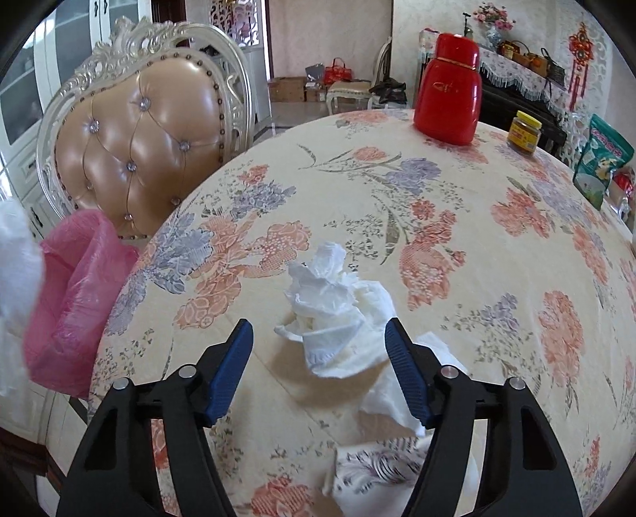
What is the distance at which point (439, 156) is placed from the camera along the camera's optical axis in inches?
13.82

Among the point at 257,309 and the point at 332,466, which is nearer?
the point at 332,466

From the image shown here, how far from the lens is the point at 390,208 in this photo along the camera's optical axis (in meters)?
0.256

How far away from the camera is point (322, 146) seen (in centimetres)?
35.6

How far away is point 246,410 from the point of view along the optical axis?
13.2 centimetres

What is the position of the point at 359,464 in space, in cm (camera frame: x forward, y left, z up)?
(10.5, -2.3, -11.6)

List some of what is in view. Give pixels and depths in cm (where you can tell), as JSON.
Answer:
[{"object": "flatter white sheet", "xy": [397, 393]}, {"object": "floral bench", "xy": [456, 238], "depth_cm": 22.9}, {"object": "thin pink plastic bag", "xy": [75, 294]}]

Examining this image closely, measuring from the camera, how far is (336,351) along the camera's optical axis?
0.131 meters

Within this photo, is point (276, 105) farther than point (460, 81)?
Yes

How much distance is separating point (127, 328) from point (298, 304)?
16.5cm

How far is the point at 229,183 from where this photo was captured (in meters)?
0.295

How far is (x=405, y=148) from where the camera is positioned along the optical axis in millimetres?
363

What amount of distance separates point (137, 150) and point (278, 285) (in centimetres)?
41.4

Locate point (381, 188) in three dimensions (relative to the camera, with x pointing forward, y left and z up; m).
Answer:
(0.281, -0.075, 0.090)

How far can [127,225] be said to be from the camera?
0.424 meters

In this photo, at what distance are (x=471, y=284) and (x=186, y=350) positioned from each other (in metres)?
0.245

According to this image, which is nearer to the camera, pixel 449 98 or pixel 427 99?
pixel 449 98

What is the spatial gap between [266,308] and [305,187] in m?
0.160
